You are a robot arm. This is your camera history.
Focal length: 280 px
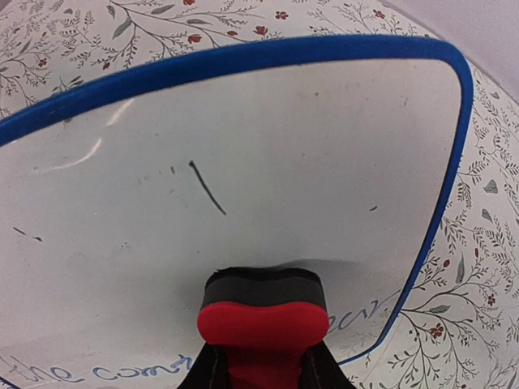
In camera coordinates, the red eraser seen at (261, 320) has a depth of 3 inches.
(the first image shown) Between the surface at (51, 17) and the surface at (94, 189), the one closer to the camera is the surface at (94, 189).
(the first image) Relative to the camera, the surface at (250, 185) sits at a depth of 3 inches.
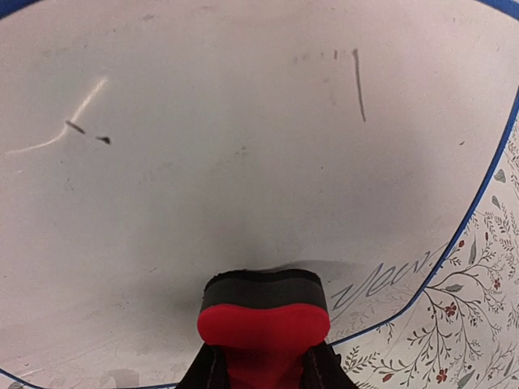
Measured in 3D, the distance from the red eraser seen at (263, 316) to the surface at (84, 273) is 2 inches.
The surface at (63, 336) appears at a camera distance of 3 inches.
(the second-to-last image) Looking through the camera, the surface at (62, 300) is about 3 inches away.
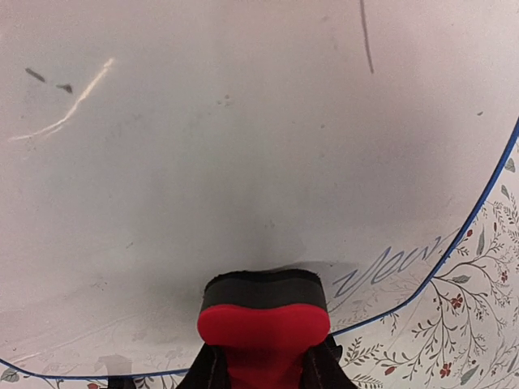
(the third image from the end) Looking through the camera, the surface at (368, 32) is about 11 inches away.
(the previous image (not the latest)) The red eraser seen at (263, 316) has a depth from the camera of 3 inches.
